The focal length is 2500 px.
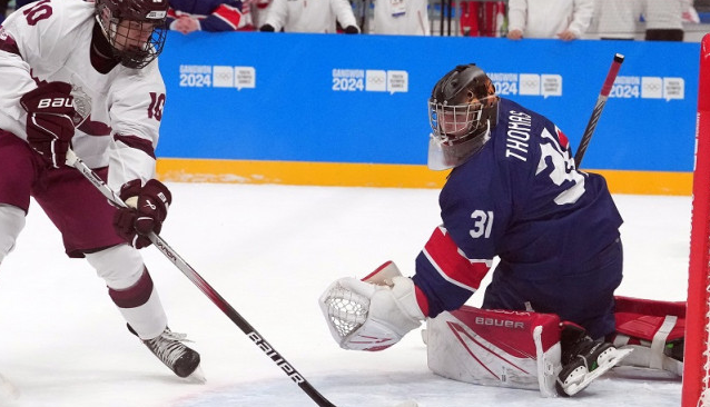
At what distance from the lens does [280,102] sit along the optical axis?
15149 mm

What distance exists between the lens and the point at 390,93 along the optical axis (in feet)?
49.5

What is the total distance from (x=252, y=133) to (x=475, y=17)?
1698 millimetres

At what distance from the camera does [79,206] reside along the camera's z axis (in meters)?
6.91

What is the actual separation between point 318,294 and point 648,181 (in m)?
5.90

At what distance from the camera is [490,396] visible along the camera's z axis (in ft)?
22.3

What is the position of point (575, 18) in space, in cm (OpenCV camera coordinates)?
(131, -110, 1487)

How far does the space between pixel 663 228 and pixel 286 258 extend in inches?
104

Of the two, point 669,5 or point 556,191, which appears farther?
point 669,5

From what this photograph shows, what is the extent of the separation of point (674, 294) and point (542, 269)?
2774 mm

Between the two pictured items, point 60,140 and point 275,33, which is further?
point 275,33

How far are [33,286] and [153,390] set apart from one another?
2.82 meters

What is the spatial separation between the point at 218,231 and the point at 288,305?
123 inches

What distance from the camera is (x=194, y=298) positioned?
366 inches

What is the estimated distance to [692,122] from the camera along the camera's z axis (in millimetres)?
14546

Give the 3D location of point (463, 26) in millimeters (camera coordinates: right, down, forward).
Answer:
(682, -1115, 15754)

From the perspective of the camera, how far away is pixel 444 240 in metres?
6.55

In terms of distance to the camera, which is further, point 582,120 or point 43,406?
point 582,120

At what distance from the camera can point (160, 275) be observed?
10.1m

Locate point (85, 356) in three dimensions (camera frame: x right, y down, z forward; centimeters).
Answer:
(-82, 47, 762)

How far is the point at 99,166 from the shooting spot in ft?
23.8
